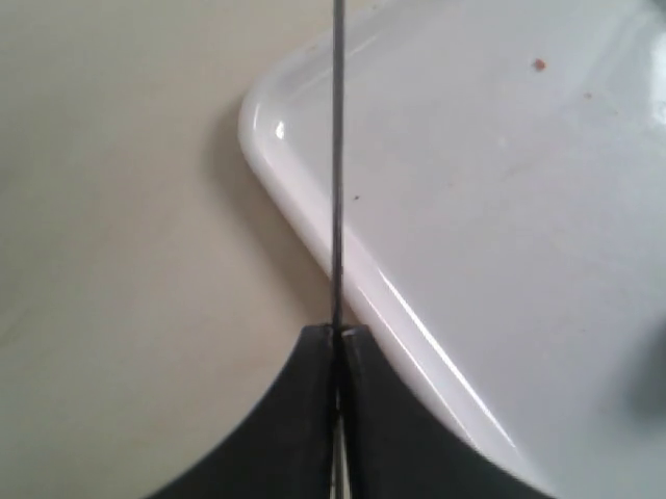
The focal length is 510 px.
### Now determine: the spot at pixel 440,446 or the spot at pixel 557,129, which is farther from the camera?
the spot at pixel 557,129

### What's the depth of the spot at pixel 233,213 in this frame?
19.8cm

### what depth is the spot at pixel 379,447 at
6.9cm

